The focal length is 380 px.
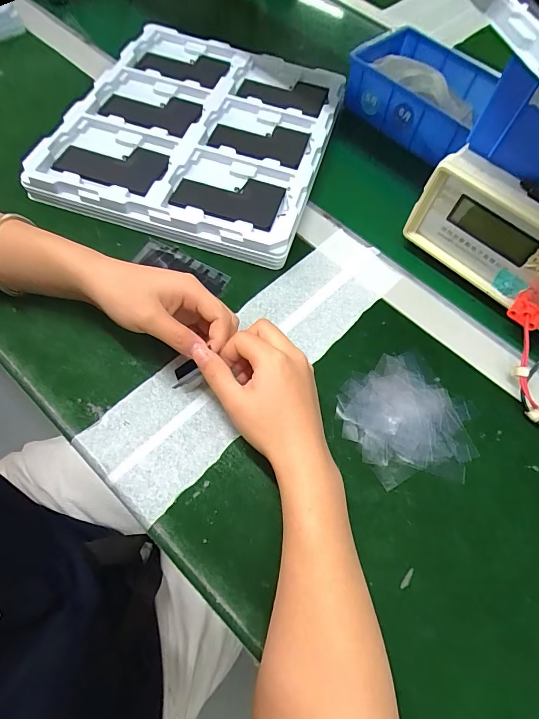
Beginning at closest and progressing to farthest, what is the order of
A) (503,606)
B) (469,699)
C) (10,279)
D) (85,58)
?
(469,699) < (503,606) < (10,279) < (85,58)

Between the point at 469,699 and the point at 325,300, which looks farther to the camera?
the point at 325,300

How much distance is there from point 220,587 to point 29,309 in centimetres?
28.8

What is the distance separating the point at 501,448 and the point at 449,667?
0.561ft

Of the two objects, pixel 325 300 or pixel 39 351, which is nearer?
pixel 39 351

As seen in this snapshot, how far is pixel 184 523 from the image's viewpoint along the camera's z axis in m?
0.284

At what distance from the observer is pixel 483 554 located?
29.5 cm

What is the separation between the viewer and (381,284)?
0.401m

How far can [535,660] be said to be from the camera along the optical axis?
26.5 centimetres

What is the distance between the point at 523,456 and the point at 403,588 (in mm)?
158

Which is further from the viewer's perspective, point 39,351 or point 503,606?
point 39,351

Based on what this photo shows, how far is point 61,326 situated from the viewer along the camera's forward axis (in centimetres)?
34.7

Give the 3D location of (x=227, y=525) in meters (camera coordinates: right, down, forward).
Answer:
(-0.031, 0.125, 0.287)

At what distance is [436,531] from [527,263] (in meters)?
0.253

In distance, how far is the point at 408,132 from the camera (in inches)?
19.91

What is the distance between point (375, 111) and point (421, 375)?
1.253 ft

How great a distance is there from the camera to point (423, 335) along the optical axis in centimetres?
38.1

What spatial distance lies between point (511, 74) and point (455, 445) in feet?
0.975

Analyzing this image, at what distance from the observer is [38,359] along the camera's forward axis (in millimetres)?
326

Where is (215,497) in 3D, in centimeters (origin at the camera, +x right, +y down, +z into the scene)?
(-4.2, 10.6, 29.4)

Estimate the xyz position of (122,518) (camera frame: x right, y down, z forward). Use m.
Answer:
(-0.161, 0.174, 0.417)

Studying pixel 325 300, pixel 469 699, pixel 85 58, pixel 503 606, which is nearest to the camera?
pixel 469 699

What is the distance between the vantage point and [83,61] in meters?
0.506
